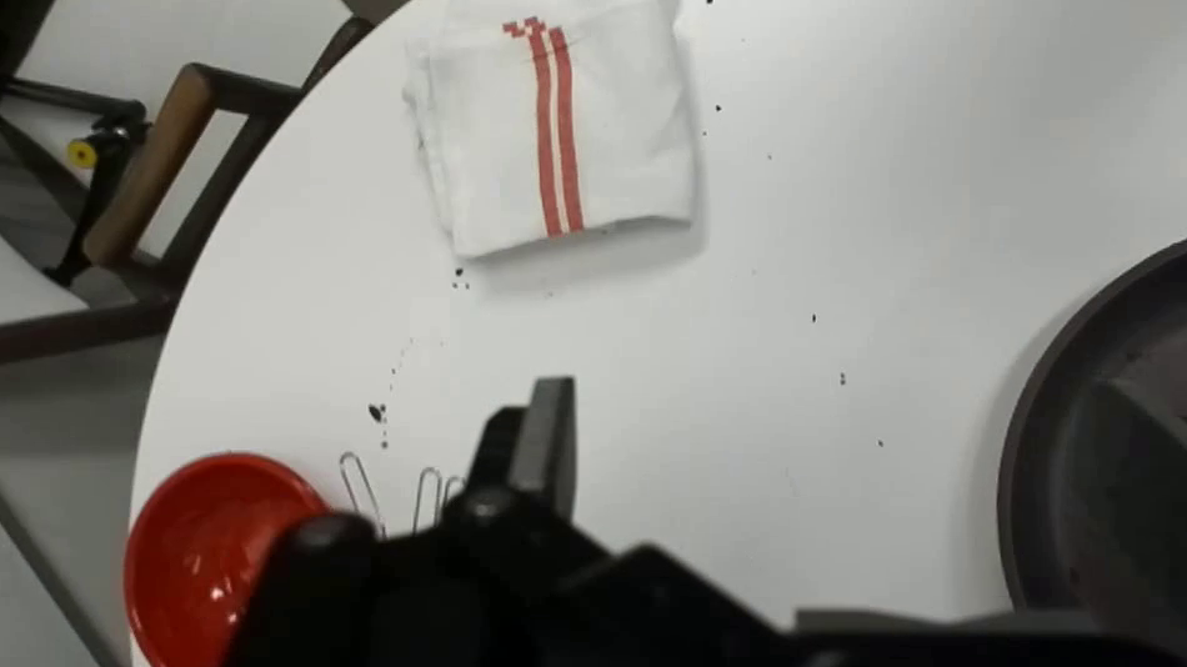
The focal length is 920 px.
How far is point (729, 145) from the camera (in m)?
0.601
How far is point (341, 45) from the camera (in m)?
1.088
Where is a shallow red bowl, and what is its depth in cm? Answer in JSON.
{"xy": [206, 556], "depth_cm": 64.2}
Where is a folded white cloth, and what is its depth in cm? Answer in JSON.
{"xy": [624, 133], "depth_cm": 59.3}
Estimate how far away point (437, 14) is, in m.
0.667
